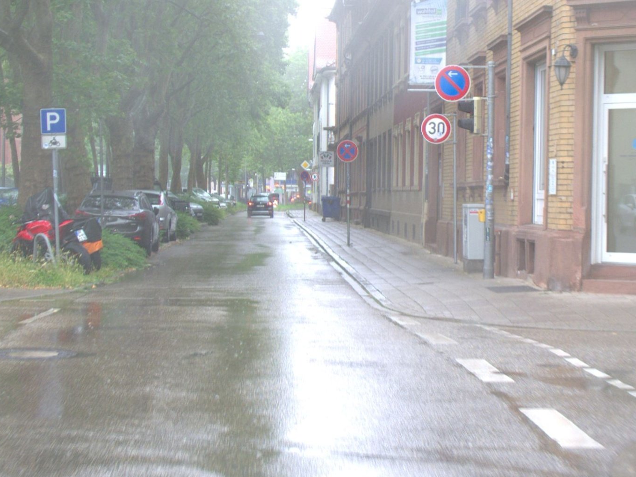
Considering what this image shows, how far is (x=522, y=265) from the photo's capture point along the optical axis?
25774 mm

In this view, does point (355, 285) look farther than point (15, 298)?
Yes

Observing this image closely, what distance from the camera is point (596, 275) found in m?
21.9

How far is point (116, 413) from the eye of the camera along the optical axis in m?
10.3

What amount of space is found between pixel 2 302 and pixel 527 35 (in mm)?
9677

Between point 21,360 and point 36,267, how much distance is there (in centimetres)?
443

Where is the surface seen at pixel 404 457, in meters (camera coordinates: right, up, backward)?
(0.49, -1.23, -9.09)

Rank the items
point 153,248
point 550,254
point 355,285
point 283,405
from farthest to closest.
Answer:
point 153,248
point 355,285
point 550,254
point 283,405

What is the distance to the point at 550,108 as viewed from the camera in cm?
2511

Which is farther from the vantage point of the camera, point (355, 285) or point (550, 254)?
point (355, 285)

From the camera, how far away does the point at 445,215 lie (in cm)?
3922

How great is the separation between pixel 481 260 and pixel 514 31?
406 cm

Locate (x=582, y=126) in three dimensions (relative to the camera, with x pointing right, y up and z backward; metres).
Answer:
(3.65, 1.53, -22.14)

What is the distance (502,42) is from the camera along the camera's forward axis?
1161 inches

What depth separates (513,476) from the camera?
28.5ft

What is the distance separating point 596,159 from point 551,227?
8.41 ft

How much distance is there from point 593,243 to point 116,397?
11.8m

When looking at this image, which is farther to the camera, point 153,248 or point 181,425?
point 153,248

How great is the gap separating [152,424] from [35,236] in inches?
754

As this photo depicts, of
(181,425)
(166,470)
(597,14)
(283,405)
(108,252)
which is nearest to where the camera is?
(166,470)

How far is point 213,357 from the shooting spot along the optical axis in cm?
1383

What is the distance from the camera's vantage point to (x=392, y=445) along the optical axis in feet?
30.5

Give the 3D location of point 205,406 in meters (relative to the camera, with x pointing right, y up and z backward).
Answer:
(-0.75, -1.11, -10.68)
